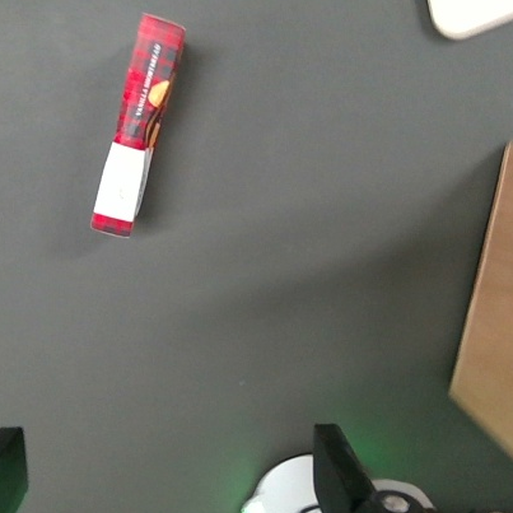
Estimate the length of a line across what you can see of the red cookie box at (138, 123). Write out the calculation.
Actual span ~ 21.0 cm
Edges: (110, 234), (165, 20)
Span in the image = sqrt((165 - 110)**2 + (234 - 20)**2) = 221 px
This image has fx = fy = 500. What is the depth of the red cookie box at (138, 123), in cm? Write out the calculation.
Depth = focal length * actual span / span in the image = 500 * 21.0 / 221 = 47.5 cm
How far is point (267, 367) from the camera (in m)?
0.676
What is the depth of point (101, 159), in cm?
58.1
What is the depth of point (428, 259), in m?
0.644
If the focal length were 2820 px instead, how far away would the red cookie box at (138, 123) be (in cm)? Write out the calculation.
Depth = focal length * actual span / span in the image = 2820 * 21.0 / 221 = 268.0 cm
